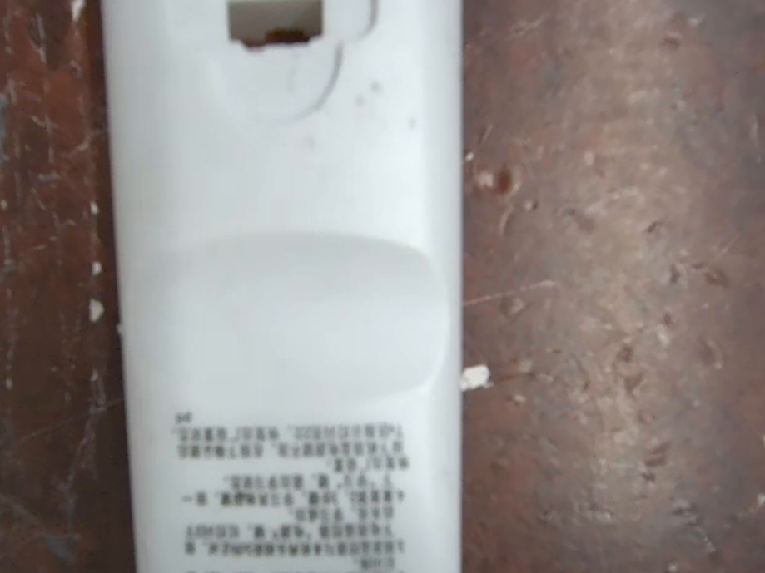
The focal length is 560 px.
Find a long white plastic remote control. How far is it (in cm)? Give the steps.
Position in the image: (281, 77)
Endpoints: (121, 325), (460, 325)
Apparent size = 460 - 121 = 339 px
Actual size ≈ 4.5 cm
Depth = focal length × actual size / apparent size = 560 × 4.5 / 339 = 7.4 cm
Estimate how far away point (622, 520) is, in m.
0.094
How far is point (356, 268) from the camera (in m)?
0.072
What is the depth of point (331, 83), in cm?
7.2
